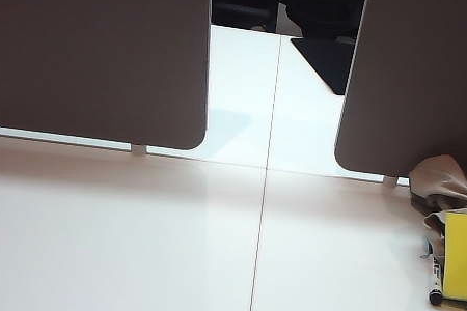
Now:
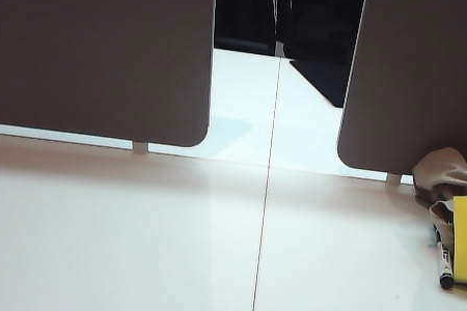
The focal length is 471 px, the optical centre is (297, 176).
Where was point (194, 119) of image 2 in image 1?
[192, 123]
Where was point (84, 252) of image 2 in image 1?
[86, 271]
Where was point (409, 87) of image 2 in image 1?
[407, 96]
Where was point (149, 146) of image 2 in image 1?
[148, 148]
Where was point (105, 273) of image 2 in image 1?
[106, 293]
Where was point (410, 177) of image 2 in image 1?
[406, 180]
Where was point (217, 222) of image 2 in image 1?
[215, 234]
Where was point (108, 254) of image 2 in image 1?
[109, 272]
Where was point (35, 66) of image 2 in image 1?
[32, 72]
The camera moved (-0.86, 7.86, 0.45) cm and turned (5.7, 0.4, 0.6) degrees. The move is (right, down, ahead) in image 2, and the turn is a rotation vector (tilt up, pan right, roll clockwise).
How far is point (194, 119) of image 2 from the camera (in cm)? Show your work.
Same point in image 1: (192, 123)
Lens distortion: small
Without the rotation = (192, 123) rotated by (-5.7, -0.4, -0.6) degrees = (189, 171)
Parallax in y = 171 - 119 = 52 px
Pixels from centre = 171 - 176 = -5 px
Depth = (focal length × move down - pixels from centre × move ahead) / parallax = (471 × 7.86 - (-5) × 0.45) / 52 = (3702.06 - (-2.25)) / 52 = 3704.31 / 52 = 71.2 cm
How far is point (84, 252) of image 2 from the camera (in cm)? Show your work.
Same point in image 1: (86, 271)
Lens distortion: small
Without the rotation = (86, 271) rotated by (-5.7, -0.4, -0.6) degrees = (78, 324)
Parallax in y = 324 - 252 = 72 px
Pixels from centre = 324 - 176 = 148 px
Depth = (focal length × move down - pixels from centre × move ahead) / parallax = (471 × 7.86 - 148 × 0.45) / 72 = (3702.06 - 66.6) / 72 = 3635.46 / 72 = 50.5 cm
